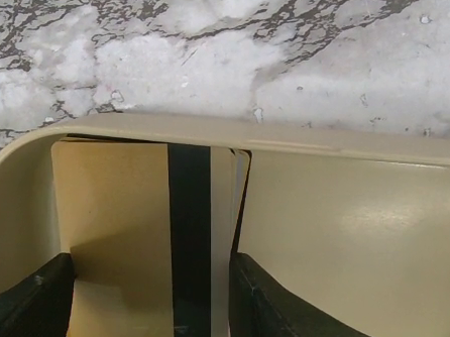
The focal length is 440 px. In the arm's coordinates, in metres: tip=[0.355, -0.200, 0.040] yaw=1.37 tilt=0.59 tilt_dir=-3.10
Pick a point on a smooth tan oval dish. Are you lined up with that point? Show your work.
Smooth tan oval dish: pixel (425, 233)
Where the gripper would land: (151, 262)
Gap right in the picture ≈ 0.095 m
Gap up in the picture ≈ 0.007 m
Picture right, in the arm's axes = (cos(yaw), sin(yaw)) = (cos(1.37), sin(1.37)) = (0.199, 0.980)
Picture up, in the arm's axes = (-sin(yaw), cos(yaw)) = (-0.980, 0.199)
Move = gap right * picture right + gap up * picture up = 0.095 * (0.199, 0.980) + 0.007 * (-0.980, 0.199) = (0.012, 0.094) m
Target = tip + move = (0.355, -0.200) + (0.012, 0.094) = (0.367, -0.106) m
Length of the move = sqrt(0.012^2 + 0.094^2) = 0.095 m
Lined up (within 0.02 m)? 0.095 >= 0.02, so no
